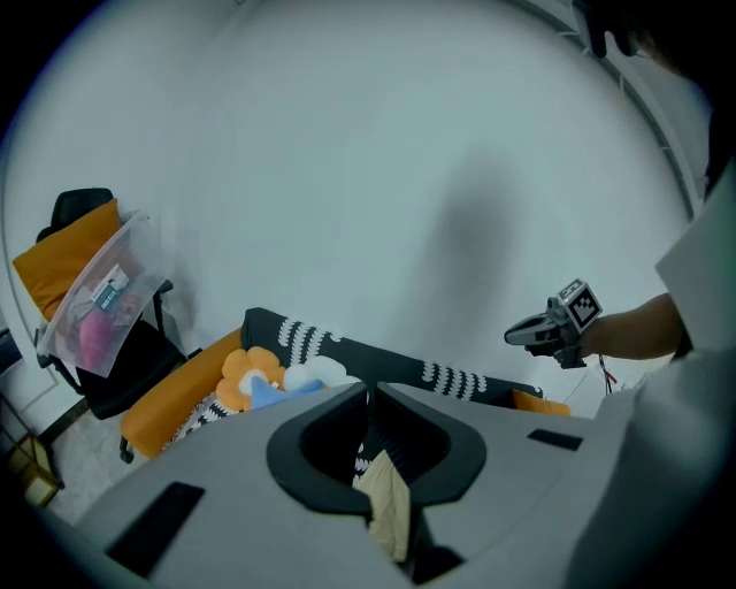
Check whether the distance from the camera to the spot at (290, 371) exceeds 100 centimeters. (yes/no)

No.

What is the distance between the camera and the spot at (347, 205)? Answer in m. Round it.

0.54 meters.

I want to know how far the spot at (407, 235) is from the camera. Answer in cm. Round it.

55 centimeters.

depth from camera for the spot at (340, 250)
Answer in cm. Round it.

59 centimeters.

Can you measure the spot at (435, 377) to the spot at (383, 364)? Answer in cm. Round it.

22 centimeters.

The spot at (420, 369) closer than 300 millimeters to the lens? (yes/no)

No.

